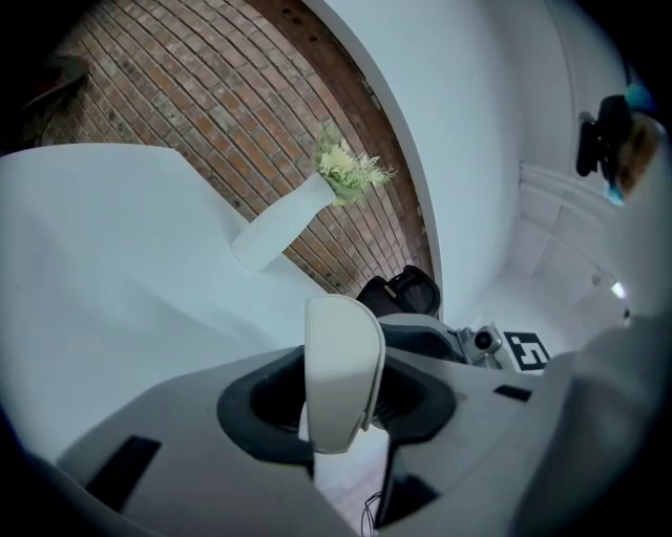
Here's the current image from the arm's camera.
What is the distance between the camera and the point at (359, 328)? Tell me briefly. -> In this image, the depth of the point at (359, 328) is roughly 9.2 cm.
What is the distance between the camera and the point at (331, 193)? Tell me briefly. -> In this image, the depth of the point at (331, 193) is roughly 30.2 cm.
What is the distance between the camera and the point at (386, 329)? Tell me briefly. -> In this image, the depth of the point at (386, 329) is roughly 14.1 cm.
